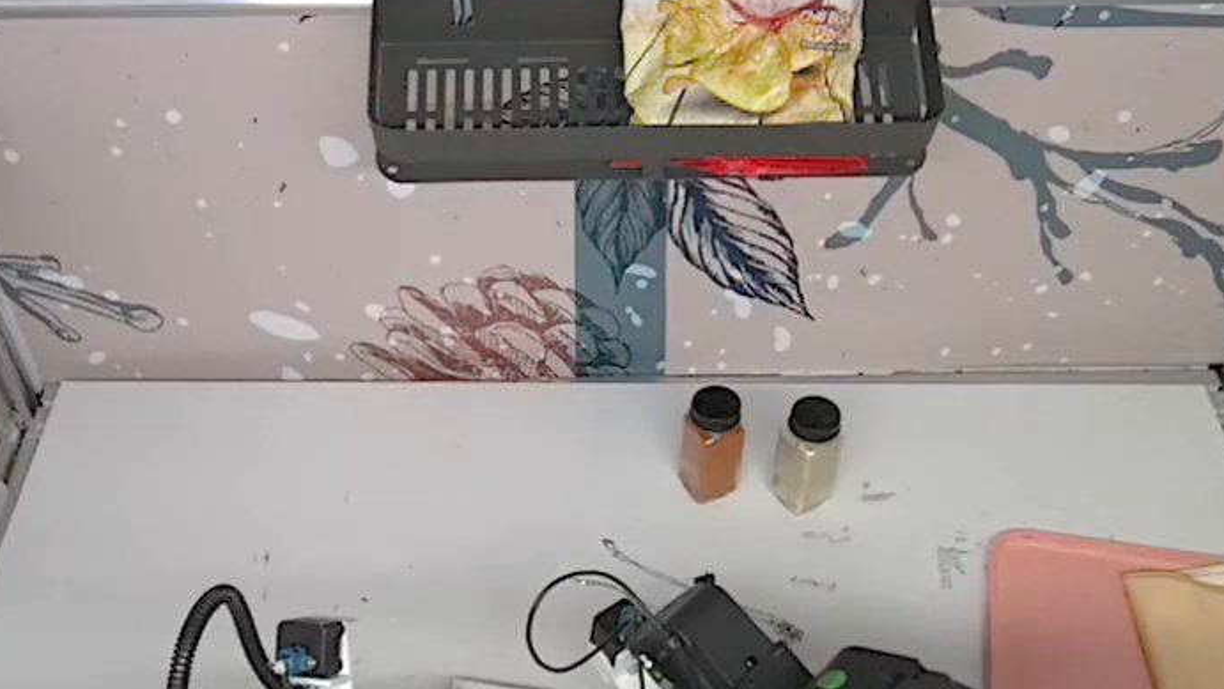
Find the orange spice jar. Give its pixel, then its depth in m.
(712, 443), 1.080 m
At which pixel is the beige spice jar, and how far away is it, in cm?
(808, 452), 107.4 cm
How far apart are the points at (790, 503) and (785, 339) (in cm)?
19.8
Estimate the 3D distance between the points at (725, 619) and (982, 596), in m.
0.46
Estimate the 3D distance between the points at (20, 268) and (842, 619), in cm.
79.3
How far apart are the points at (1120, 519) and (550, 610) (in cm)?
67.0
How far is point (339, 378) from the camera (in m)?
1.26
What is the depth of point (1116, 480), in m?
1.16
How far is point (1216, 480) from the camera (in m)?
1.16
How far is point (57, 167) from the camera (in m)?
1.09
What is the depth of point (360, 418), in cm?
125.0
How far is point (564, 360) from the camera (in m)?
1.26
